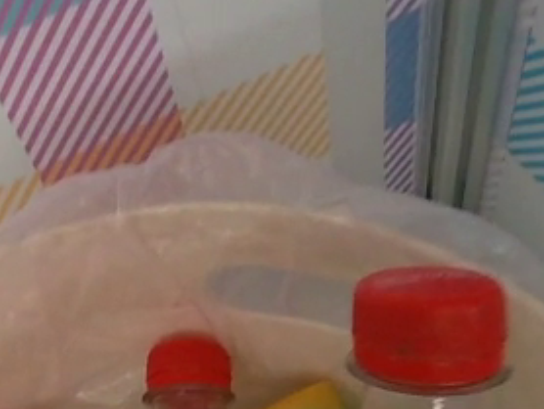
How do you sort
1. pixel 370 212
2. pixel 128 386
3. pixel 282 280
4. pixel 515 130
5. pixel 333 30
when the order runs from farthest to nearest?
pixel 515 130
pixel 333 30
pixel 128 386
pixel 282 280
pixel 370 212

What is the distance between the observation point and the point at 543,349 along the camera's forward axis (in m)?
0.20

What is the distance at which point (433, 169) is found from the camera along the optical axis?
554 millimetres

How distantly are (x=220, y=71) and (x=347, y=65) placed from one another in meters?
0.08

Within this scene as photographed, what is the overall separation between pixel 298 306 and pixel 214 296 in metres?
0.03

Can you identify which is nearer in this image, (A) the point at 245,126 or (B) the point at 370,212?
(B) the point at 370,212

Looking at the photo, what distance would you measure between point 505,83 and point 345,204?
0.30m

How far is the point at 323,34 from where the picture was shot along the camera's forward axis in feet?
1.48

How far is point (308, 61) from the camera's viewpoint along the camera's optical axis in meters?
0.46

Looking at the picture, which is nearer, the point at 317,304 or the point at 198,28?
the point at 317,304

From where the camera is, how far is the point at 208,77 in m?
0.43

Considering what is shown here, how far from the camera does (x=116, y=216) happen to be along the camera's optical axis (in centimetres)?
22.2

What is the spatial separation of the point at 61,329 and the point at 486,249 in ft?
0.43

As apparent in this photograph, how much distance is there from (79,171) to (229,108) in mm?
94

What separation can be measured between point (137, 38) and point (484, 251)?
24.6 cm

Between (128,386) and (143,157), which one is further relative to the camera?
(143,157)

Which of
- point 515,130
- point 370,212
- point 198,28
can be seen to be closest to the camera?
point 370,212

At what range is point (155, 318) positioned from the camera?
0.848 ft

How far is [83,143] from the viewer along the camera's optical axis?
0.43 metres

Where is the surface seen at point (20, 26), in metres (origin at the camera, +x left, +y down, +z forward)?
(0.119, -0.085, 0.361)

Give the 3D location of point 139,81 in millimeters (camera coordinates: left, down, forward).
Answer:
(71, -66, 415)

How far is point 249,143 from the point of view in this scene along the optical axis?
22.9 centimetres

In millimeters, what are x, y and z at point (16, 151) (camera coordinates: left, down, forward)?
(139, -30, 409)
